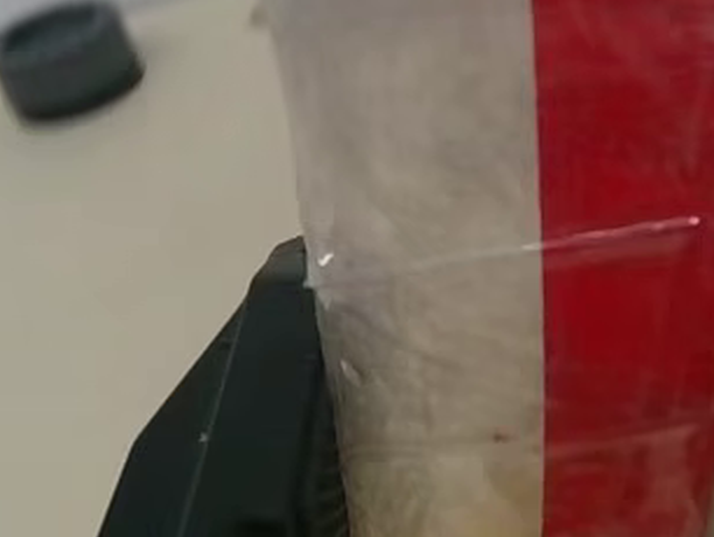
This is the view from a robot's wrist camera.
Q1. Out of the point at x=166, y=85 and the point at x=446, y=440, which is closer in? Tell me briefly.
A1. Pretty sure it's the point at x=446, y=440.

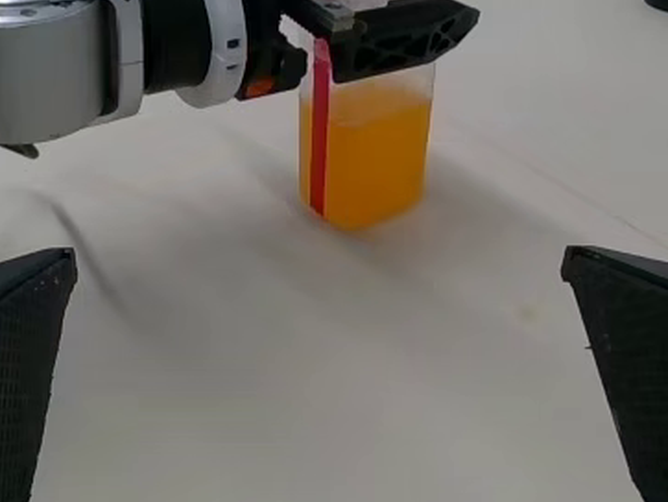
Q2. Out of the point at x=28, y=373 and the point at x=373, y=143, which is closer in? Tell me briefly.
A2. Pretty sure it's the point at x=28, y=373.

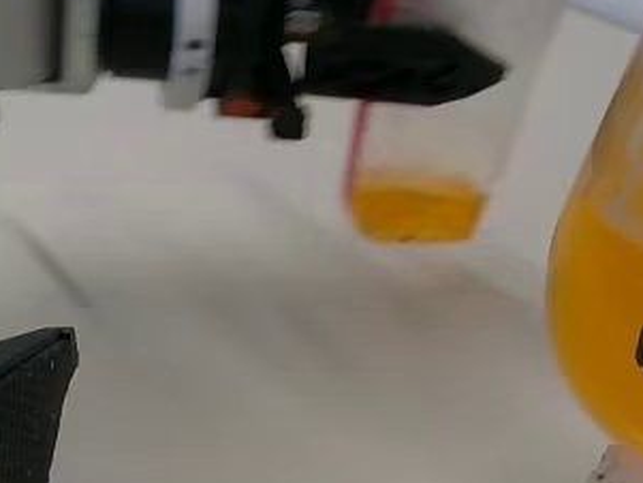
Q3. Out of the point at x=415, y=5 and the point at x=268, y=306, which is closer in? Tell me briefly.
A3. Pretty sure it's the point at x=415, y=5.

